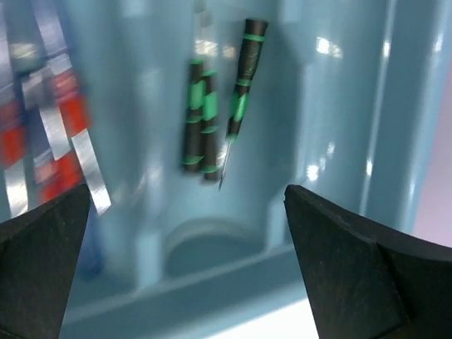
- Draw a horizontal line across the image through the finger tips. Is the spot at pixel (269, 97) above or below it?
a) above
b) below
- a
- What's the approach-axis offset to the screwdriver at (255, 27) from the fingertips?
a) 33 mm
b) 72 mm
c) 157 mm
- c
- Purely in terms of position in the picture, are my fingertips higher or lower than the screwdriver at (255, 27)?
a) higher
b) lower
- b
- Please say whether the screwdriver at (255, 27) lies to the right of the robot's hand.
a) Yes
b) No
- a
